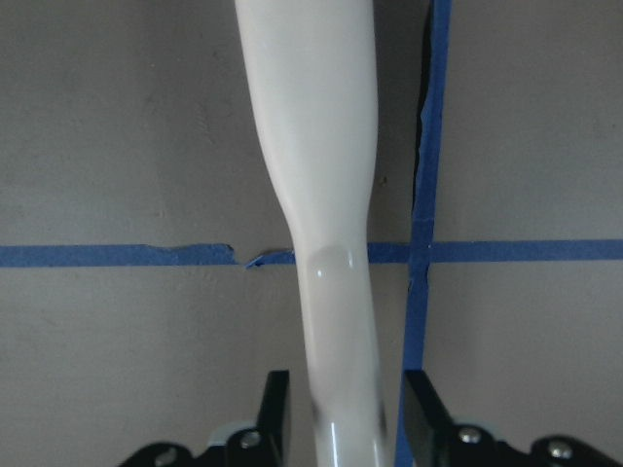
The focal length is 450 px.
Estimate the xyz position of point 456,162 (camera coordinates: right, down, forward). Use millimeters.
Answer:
(60, -30, 190)

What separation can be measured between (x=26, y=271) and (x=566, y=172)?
23.8cm

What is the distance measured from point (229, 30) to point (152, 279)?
0.11 m

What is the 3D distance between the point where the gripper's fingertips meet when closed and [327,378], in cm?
2.9

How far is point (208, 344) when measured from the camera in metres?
0.21

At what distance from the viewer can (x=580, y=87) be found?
7.21 inches

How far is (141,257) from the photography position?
19.8 centimetres

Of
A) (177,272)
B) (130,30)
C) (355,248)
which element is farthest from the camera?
(177,272)

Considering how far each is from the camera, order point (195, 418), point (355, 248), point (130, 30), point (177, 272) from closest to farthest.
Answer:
point (355, 248) < point (130, 30) < point (177, 272) < point (195, 418)

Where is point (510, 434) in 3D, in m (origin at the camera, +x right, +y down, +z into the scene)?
(0.102, 0.103, 0.233)

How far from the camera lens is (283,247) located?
19.9 centimetres

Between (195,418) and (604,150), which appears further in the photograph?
(195,418)

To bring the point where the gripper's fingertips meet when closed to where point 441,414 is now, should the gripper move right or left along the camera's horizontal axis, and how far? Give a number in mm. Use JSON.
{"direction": "right", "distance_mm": 23}

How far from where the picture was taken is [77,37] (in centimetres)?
17.1

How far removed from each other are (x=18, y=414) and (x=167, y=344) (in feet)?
0.28

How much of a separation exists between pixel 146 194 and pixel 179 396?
0.329 ft

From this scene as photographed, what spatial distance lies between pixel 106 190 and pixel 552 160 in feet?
0.62

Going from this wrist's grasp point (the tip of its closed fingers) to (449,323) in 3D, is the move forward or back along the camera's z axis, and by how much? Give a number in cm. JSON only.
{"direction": "forward", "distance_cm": 5.2}

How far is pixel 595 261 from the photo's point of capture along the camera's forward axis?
8.12 inches

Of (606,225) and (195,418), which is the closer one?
(606,225)

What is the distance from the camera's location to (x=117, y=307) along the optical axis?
20.4cm

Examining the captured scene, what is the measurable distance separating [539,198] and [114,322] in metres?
0.20

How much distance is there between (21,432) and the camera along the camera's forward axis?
22.2cm

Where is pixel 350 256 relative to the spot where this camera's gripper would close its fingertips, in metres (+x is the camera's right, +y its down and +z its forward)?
(0.000, -0.051, -0.021)

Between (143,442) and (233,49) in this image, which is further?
(143,442)

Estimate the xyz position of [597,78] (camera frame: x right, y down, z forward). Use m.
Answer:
(0.115, -0.064, 0.182)

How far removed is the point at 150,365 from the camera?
0.701 feet
